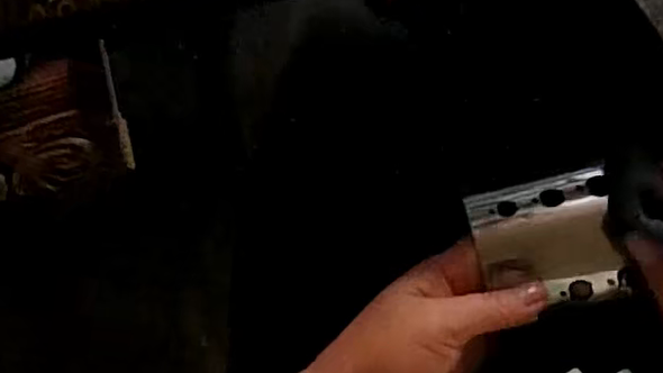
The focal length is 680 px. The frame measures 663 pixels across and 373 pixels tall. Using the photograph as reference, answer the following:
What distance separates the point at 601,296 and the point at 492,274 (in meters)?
0.059

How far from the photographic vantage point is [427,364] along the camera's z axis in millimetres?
337

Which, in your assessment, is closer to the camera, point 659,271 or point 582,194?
point 659,271

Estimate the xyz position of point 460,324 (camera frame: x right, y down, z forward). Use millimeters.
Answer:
(65, 69, 345)

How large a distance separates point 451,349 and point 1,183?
0.530m

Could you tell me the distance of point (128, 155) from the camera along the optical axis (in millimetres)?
679

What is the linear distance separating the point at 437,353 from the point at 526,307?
5.6 centimetres

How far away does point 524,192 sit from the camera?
393mm

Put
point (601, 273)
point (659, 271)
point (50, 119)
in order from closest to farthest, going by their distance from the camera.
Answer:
point (659, 271) → point (601, 273) → point (50, 119)

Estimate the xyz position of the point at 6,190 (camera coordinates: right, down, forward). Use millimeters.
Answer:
(-328, 4, 691)

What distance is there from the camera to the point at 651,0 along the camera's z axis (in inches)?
39.03

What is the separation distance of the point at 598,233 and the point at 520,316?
0.068 metres

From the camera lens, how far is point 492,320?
1.153ft

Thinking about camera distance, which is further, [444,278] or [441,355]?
[444,278]

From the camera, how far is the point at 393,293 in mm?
368

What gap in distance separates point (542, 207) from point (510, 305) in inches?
2.46

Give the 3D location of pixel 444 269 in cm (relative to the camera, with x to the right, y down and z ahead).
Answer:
(6.3, 4.6, 38.1)

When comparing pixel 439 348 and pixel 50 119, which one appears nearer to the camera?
pixel 439 348

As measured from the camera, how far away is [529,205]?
0.387 meters

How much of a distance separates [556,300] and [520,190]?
0.213ft

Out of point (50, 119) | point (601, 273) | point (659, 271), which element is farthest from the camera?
point (50, 119)

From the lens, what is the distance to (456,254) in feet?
1.275

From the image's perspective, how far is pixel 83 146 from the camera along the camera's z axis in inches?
26.98
